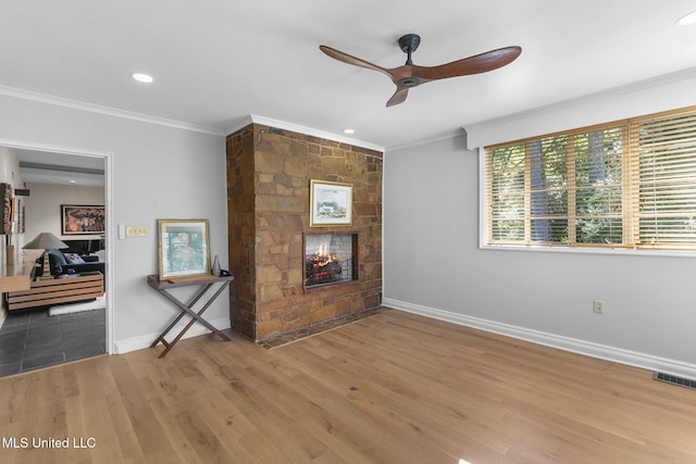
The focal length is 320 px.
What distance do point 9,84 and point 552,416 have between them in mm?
4657

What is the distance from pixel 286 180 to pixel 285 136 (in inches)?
19.5

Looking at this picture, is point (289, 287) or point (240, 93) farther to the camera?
point (289, 287)

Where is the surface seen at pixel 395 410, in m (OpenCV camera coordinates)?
(0.32, 1.21, 2.16)

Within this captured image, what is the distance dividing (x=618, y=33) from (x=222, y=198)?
3732mm

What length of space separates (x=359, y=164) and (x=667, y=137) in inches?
120

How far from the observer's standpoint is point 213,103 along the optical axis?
294cm

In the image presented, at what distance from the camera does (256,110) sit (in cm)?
313

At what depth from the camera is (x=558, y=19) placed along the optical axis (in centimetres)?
179

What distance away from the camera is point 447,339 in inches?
135

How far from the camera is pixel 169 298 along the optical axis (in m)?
3.15

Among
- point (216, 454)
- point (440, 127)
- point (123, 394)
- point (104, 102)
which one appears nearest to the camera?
point (216, 454)

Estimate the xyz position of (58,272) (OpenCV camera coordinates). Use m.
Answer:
(-4.38, 0.61, 4.82)

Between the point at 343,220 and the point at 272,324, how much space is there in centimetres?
157

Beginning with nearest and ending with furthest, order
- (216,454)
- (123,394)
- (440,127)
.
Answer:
1. (216,454)
2. (123,394)
3. (440,127)

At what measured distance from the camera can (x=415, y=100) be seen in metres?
2.89

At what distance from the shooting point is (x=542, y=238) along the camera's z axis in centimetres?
334

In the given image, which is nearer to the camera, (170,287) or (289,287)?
(170,287)

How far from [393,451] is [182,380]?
1.77 m

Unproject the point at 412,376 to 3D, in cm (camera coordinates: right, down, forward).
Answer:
(53, 119, 262)

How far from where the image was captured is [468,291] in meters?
3.86

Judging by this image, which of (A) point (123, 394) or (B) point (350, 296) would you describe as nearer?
(A) point (123, 394)

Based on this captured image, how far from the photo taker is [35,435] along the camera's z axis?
1.92m
